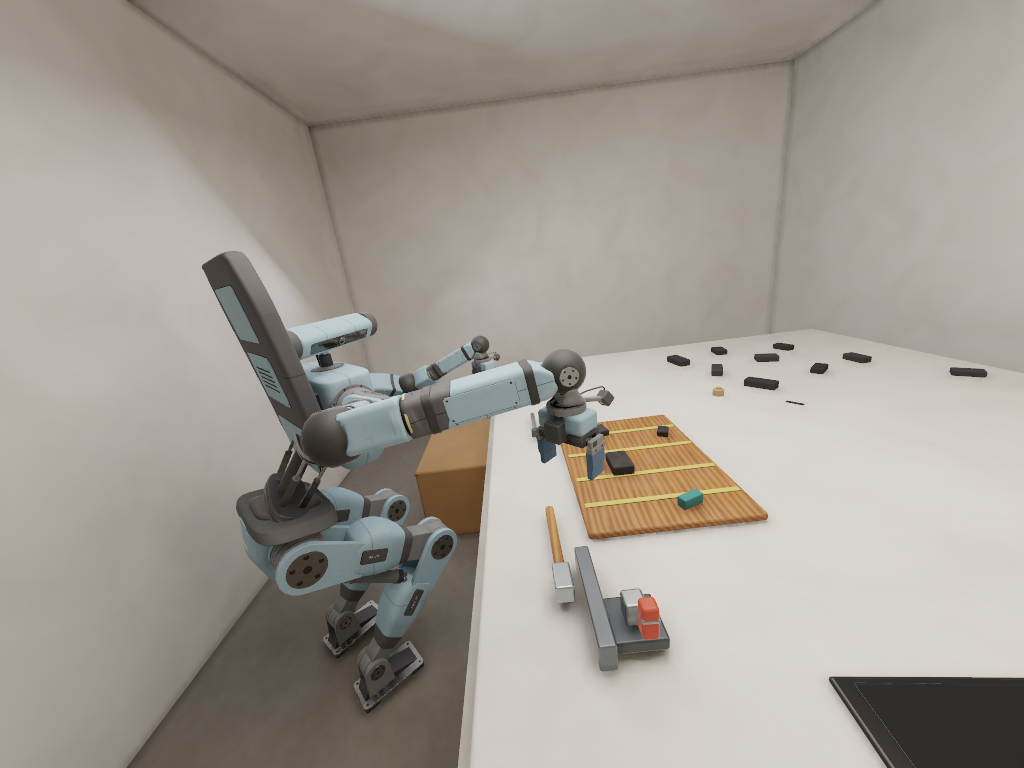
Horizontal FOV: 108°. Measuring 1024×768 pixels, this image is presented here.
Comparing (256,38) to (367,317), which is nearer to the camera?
(367,317)

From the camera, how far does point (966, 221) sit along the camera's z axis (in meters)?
1.92

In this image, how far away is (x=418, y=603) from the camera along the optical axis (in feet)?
4.34

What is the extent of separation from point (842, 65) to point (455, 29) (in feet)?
8.40

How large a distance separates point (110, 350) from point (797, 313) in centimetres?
424.7

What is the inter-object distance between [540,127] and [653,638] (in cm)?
340.9

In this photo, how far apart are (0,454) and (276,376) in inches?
30.41

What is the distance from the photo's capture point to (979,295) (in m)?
1.90

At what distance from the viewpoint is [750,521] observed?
863 mm

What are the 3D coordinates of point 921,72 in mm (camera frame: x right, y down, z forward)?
(2241, -1705, 2032)

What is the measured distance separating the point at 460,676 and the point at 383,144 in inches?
137.52

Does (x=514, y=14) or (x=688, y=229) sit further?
(x=688, y=229)

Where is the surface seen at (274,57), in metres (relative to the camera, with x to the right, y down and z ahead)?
(-1.290, -1.774, 2.017)

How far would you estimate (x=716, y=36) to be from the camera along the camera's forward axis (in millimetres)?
2377

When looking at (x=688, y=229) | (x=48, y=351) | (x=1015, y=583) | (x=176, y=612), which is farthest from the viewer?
(x=688, y=229)

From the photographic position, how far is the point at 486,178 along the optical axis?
305.7 cm

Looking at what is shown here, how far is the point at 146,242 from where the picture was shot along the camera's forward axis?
1.48m

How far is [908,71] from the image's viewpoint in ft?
6.87

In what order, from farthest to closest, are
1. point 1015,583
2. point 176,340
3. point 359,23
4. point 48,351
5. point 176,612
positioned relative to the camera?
point 359,23 → point 176,340 → point 176,612 → point 48,351 → point 1015,583

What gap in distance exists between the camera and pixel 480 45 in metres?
2.15

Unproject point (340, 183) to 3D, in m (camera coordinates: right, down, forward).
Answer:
(-1.409, -1.647, 3.050)

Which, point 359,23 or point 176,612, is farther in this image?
point 359,23

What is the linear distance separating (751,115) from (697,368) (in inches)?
97.24
